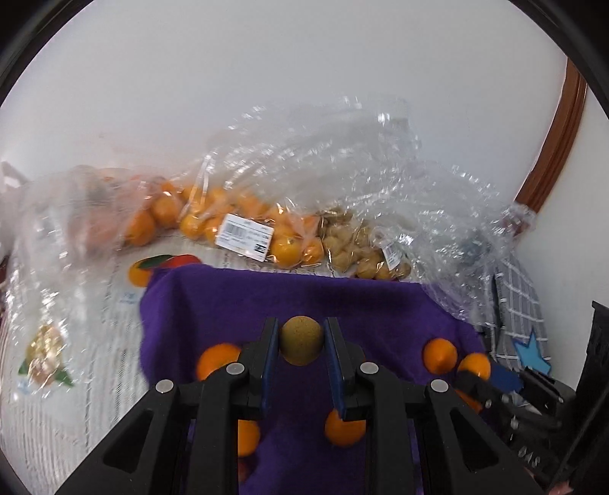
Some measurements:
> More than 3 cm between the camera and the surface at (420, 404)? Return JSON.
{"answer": true}
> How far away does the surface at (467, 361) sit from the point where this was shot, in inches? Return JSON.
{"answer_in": 5.7}
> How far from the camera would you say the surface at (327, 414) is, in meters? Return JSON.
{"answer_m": 0.160}
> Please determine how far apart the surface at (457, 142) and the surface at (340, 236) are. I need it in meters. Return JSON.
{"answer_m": 0.294}
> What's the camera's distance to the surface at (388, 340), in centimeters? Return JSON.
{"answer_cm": 22.4}
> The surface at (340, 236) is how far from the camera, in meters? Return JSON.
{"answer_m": 0.273}
